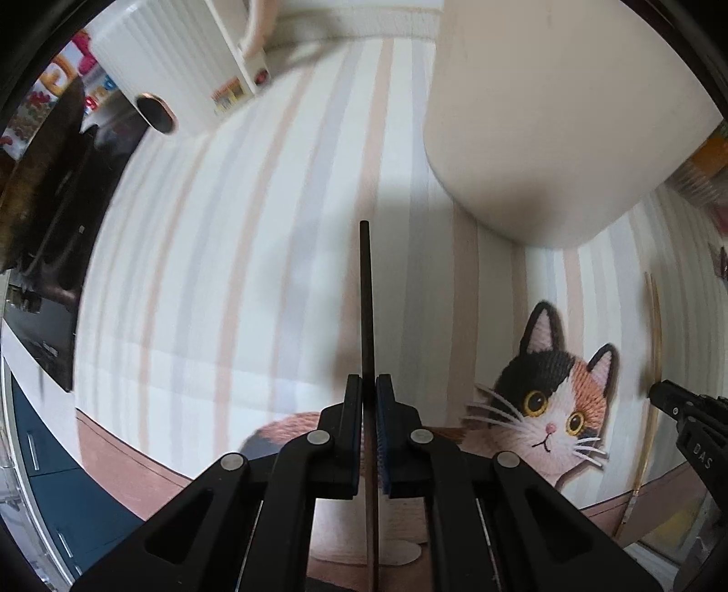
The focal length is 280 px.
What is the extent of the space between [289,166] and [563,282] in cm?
20.7

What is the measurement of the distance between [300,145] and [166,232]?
0.131m

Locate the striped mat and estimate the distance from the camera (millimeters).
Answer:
(227,273), 165 millimeters

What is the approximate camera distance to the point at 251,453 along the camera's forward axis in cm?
14.4

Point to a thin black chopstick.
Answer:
[365, 291]

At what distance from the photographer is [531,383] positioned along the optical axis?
139 millimetres

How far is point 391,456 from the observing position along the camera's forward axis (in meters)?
0.072

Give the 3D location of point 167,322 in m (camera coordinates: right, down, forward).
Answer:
(-0.146, 0.010, 0.163)

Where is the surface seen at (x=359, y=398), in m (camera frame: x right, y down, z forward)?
(-0.003, 0.034, 0.099)

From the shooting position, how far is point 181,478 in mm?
142

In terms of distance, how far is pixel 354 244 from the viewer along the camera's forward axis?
0.162m

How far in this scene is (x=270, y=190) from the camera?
174mm

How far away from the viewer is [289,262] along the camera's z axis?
0.163 metres

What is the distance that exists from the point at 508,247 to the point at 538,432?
0.383 ft

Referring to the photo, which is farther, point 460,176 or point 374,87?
point 374,87

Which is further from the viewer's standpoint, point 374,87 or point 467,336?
point 374,87

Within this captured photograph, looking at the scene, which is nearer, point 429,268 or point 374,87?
point 429,268

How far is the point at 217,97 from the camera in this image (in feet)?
0.564

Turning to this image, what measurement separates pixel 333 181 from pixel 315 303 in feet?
0.274

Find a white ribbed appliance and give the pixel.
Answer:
(173, 68)

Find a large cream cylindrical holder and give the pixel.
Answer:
(559, 127)
